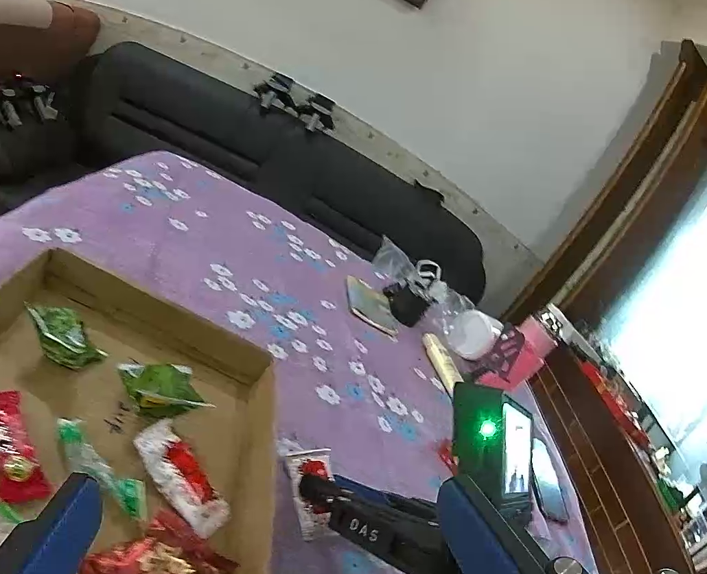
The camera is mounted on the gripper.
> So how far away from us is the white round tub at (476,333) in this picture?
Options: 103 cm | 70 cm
70 cm
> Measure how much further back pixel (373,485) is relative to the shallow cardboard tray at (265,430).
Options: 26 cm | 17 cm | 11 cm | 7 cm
7 cm
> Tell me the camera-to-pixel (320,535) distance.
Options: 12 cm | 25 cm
25 cm
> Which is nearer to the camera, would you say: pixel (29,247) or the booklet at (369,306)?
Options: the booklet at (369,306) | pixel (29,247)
pixel (29,247)
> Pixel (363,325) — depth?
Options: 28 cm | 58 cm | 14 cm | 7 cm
58 cm
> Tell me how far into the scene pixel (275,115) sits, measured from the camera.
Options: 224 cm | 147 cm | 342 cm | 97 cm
147 cm
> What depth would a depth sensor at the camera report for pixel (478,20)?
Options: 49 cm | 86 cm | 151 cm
151 cm
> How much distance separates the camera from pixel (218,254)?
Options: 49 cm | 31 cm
49 cm
